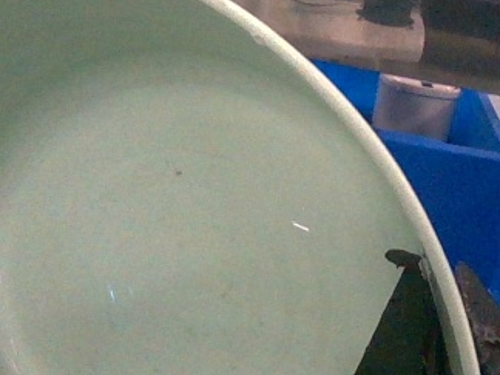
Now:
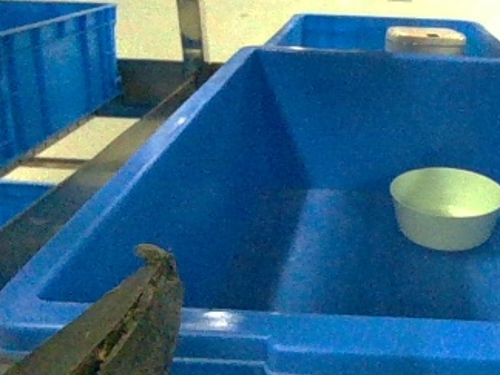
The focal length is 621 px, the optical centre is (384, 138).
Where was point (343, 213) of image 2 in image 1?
hidden
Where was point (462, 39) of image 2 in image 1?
[456, 92]
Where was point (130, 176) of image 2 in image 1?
hidden
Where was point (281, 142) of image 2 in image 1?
hidden
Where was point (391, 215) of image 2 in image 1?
hidden
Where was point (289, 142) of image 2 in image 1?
hidden
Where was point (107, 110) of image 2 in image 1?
hidden
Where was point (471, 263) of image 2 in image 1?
hidden
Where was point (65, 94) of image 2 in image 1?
hidden
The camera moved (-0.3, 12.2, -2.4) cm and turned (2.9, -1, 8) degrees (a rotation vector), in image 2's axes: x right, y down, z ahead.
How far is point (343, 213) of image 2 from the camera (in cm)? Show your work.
Same point in image 1: hidden, so can't triangulate
Depth ≈ 68.3 cm
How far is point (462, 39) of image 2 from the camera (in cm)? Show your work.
Same point in image 1: (456, 92)
Lens distortion: small
Without the rotation = (456, 92) rotated by (-2.9, 1, -8) degrees = (462, 113)
Disparity in y = 113 - 39 = 74 px
Pixels from centre = 113 - 138 = -25 px
Depth = (focal length × move down - pixels from centre × move ahead) / disparity = (621 × 12.2 - (-25) × (-2.4)) / 74 = (7576.2 - 60) / 74 = 7516.2 / 74 = 101.6 cm
